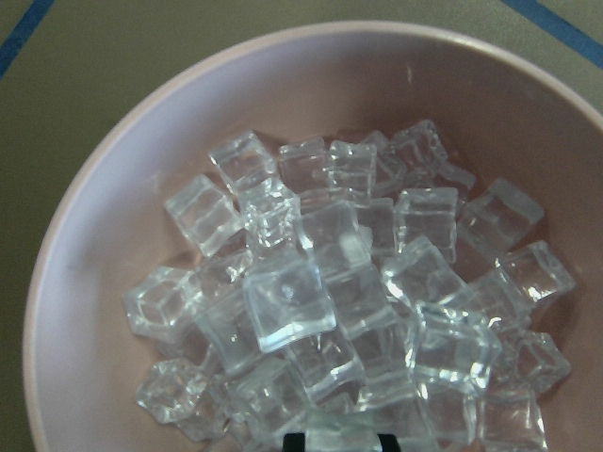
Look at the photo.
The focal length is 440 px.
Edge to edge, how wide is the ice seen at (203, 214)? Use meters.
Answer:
0.027m
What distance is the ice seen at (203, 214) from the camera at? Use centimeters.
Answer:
17.7cm
